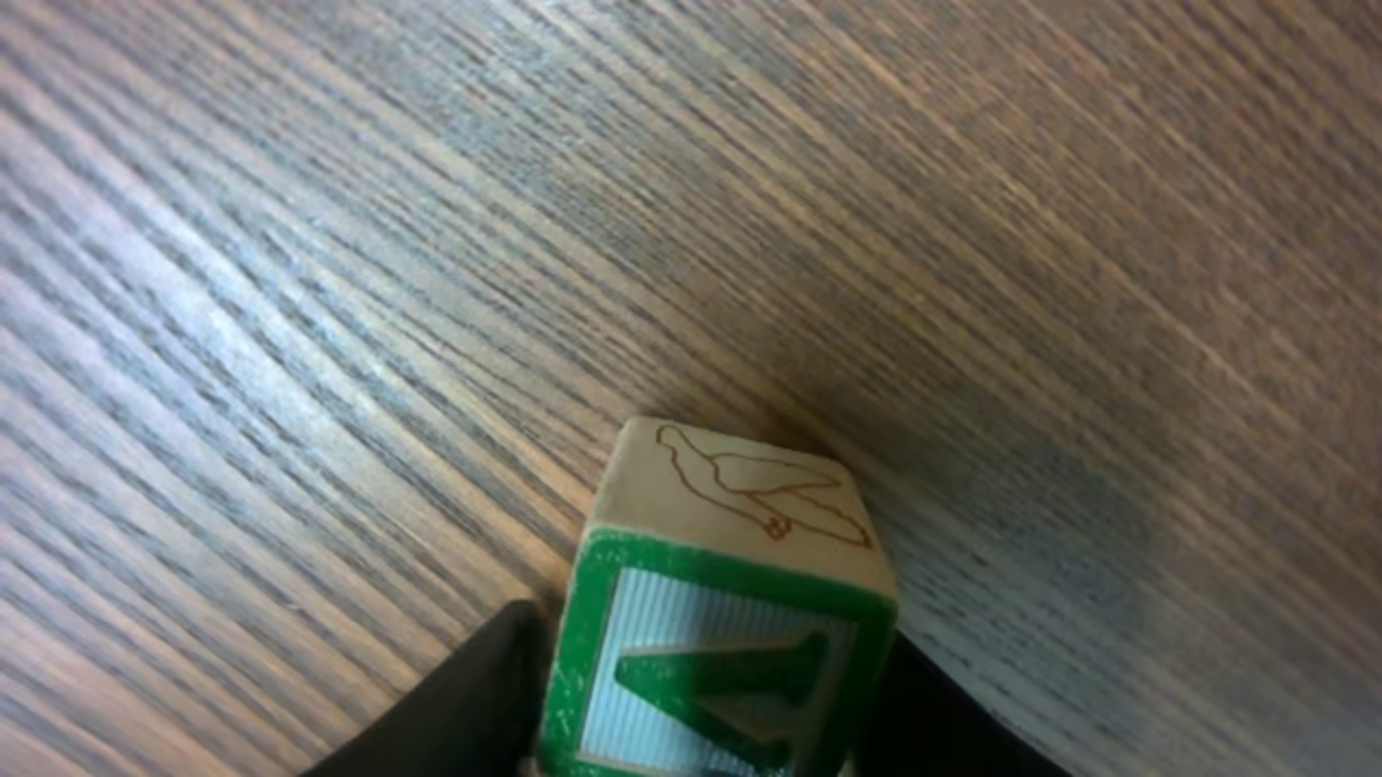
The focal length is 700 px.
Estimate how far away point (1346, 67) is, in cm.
7.5
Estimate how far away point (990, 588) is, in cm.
9.5
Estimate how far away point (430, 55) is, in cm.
8.0
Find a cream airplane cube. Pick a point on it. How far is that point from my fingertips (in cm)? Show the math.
Where the fingertips would meet: at (685, 637), depth ≈ 9.5 cm
Cream airplane cube: at (726, 624), depth ≈ 6.5 cm
Ahead = object depth - fingertip depth = 6.5 - 9.5 = -3.0 cm
Right of the fingertips ≈ 0.4 cm
Down from the fingertips ≈ -1.2 cm
Distance = √(ahead² + right² + down²) = √((-3.0)² + 0.4² + (-1.2)²) = 3.3 cm
